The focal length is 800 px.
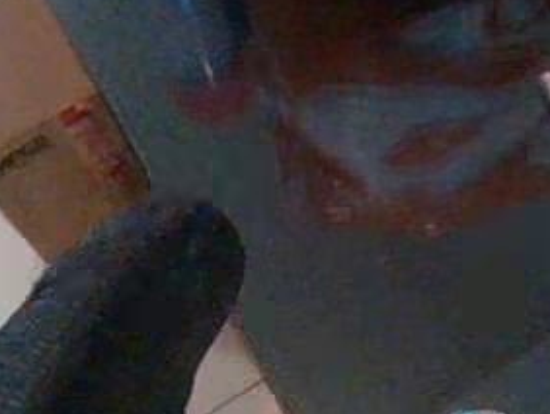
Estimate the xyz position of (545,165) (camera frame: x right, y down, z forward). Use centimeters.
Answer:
(11.5, -1.7, 32.1)

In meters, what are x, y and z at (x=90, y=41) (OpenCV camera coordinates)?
(-0.092, -0.083, 0.412)

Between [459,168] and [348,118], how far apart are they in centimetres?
5.8

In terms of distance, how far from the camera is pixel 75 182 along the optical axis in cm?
97.5

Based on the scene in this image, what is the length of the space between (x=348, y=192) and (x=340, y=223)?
15 millimetres

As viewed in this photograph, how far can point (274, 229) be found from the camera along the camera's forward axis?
1.102 feet

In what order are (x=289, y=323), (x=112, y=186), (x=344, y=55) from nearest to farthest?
(x=289, y=323), (x=344, y=55), (x=112, y=186)

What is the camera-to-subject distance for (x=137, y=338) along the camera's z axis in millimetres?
77

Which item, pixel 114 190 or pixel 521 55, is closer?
pixel 521 55

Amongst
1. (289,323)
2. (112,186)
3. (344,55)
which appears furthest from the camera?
(112,186)

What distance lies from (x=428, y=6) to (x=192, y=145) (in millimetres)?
133

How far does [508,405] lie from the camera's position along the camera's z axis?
27.6 centimetres

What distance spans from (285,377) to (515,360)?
8.7 cm

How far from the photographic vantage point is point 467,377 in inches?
11.20

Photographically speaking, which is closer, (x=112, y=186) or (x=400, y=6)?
(x=400, y=6)

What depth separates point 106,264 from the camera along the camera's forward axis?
80mm

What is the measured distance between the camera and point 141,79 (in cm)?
39.4

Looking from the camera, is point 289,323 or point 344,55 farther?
point 344,55

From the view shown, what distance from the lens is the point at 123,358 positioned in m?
0.075

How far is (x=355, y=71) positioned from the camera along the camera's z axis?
367mm

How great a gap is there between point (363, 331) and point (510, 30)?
164mm

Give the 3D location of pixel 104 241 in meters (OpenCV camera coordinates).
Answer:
(-0.017, 0.004, 0.086)

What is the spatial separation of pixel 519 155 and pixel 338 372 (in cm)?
12.0
